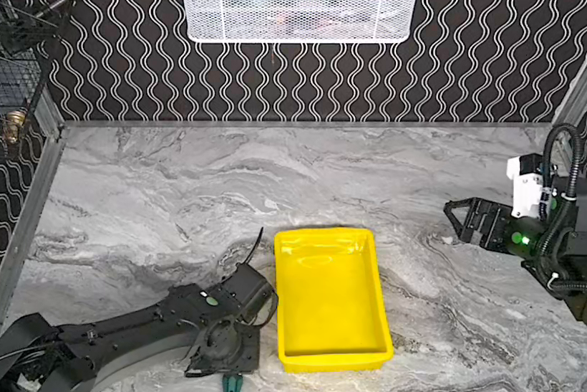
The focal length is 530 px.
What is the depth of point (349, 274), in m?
0.991
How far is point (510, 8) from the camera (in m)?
1.050
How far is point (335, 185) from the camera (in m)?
1.127
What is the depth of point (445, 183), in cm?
113.3
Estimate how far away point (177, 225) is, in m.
1.061
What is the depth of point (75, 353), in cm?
47.3
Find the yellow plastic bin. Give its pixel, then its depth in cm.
(331, 303), 93.5 cm
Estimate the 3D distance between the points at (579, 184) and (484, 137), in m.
0.577
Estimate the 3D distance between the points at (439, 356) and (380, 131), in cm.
52.7
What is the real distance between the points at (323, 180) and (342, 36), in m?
0.324
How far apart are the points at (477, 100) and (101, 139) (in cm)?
86.5
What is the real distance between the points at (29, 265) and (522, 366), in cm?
89.4
